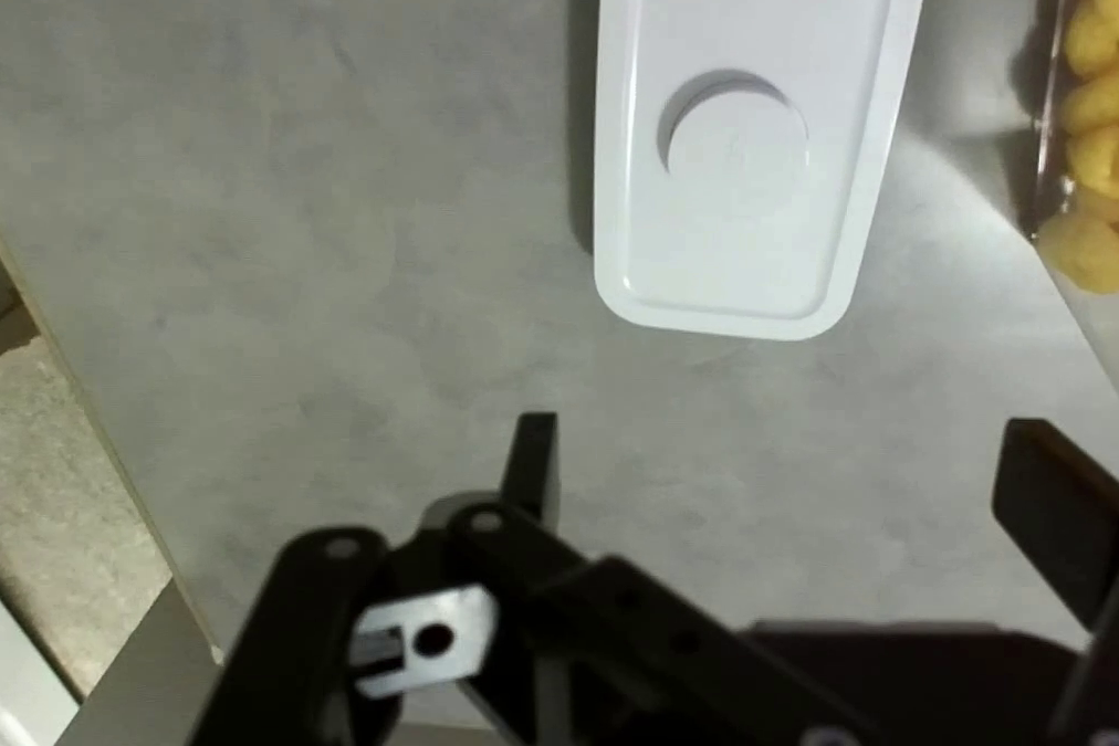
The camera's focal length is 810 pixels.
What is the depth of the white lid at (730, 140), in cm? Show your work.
Real size ≈ 11.8 cm
Edge pixels: (596, 136), (888, 146)
Size in pixels = sqrt((888 - 596)^2 + (146 - 136)^2) = 292 px
Depth = focal length * real size / size in pixels = 810 * 11.8 / 292 = 32.7 cm
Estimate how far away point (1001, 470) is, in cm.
16.2
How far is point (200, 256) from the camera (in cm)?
40.1
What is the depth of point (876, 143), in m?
0.324
